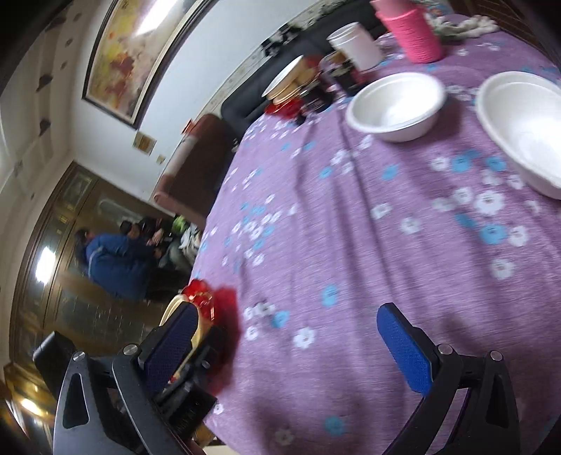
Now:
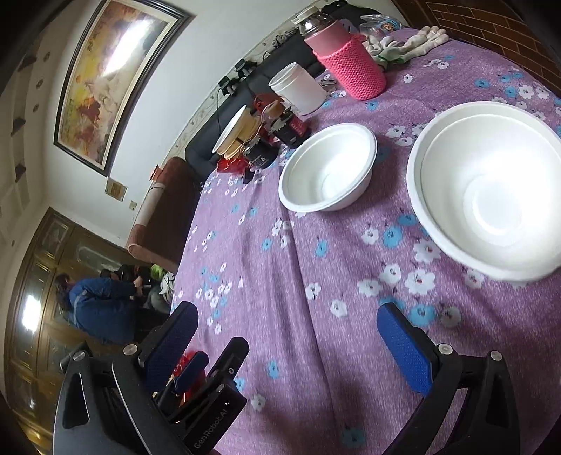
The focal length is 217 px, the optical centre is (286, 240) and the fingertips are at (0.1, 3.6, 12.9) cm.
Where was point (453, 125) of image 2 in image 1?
[509, 85]
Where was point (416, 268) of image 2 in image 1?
[486, 190]
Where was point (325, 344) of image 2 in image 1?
[397, 262]
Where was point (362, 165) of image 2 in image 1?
[432, 102]
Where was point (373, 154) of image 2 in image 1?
[443, 95]
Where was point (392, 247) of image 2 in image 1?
[462, 172]
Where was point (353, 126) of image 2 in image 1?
[420, 75]
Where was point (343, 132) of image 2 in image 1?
[410, 79]
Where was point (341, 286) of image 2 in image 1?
[413, 205]
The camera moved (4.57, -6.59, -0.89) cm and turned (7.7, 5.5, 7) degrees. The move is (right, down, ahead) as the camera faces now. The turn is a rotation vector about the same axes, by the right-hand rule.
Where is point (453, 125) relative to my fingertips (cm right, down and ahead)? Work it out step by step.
Match in image 1: (509, 85)
Lens distortion: too large to triangulate
Depth ≈ 12.1 cm
Right of the camera ≈ 14.1 cm
Down from the camera ≈ -9.7 cm
From the fingertips = (right, down, depth) - fingertips = (14.1, -9.7, 12.1) - (0.1, 3.6, 12.9) = (14.0, -13.3, -0.8) cm
Would the fingertips close on that exact spot? no
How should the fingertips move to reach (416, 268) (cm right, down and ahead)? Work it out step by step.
Match in image 1: (486, 190)
Lens distortion: too large to triangulate
Depth ≈ 15.1 cm
Right of the camera ≈ 10.5 cm
Down from the camera ≈ 2.3 cm
From the fingertips = (right, down, depth) - fingertips = (10.5, 2.3, 15.1) - (0.1, 3.6, 12.9) = (10.4, -1.3, 2.2) cm
Would the fingertips close on that exact spot? no
